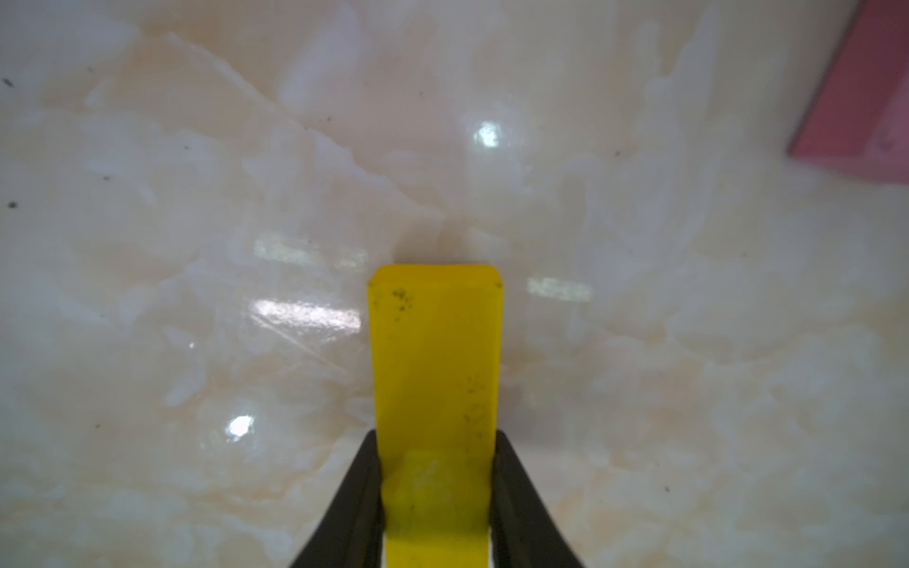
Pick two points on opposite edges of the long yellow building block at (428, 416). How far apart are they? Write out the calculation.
Actual size ≈ 2.8 cm
Opposite edges: (376, 416), (495, 416)
Size in pixels = 495 − 376 = 119 px
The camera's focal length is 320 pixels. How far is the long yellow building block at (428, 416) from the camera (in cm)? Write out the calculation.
Depth = focal length × actual size / size in pixels = 320 × 2.8 / 119 = 7.5 cm
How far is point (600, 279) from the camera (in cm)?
8.8
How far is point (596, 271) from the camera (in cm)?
8.8
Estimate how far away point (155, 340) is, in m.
0.093
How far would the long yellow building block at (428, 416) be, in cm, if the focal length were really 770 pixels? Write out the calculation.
Depth = focal length × actual size / size in pixels = 770 × 2.8 / 119 = 18.1 cm
